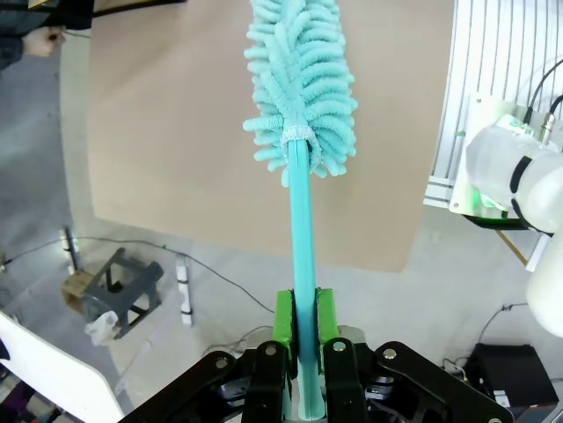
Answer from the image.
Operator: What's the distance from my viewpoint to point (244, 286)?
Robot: Around 168.9 cm
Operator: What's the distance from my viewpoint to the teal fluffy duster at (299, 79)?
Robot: Around 14.6 cm
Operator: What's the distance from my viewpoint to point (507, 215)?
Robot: Around 50.1 cm
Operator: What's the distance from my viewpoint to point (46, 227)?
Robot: Around 188.9 cm
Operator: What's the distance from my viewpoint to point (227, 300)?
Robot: Around 174.7 cm
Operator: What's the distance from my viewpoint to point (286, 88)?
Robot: Around 14.5 cm
